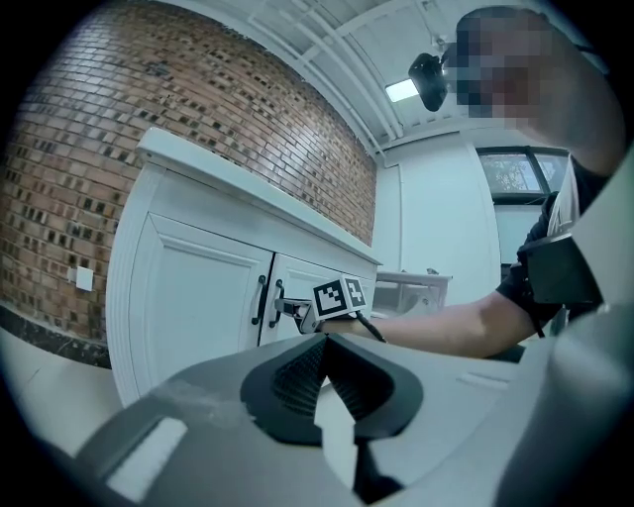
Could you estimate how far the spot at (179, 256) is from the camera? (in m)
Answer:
0.231
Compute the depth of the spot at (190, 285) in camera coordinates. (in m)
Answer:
0.246
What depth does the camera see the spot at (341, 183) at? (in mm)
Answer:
1323
